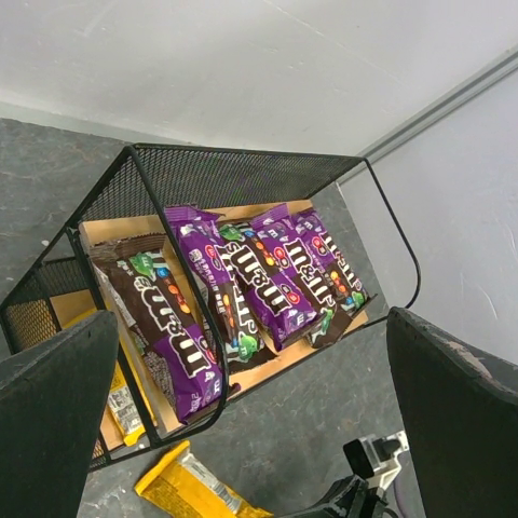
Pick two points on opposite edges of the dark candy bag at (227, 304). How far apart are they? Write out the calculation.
True size ~ 12.6 cm
Opposite edges: (189, 206), (252, 366)
Size in pixels = sqrt((252 - 189)**2 + (366 - 206)**2) = 172 px
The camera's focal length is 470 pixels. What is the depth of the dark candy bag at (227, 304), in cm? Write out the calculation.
Depth = focal length * true size / size in pixels = 470 * 12.6 / 172 = 34.4 cm
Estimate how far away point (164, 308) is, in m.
0.29
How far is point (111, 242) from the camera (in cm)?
29.9
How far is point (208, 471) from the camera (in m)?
0.49
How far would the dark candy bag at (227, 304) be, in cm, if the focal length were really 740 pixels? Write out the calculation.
Depth = focal length * true size / size in pixels = 740 * 12.6 / 172 = 54.2 cm
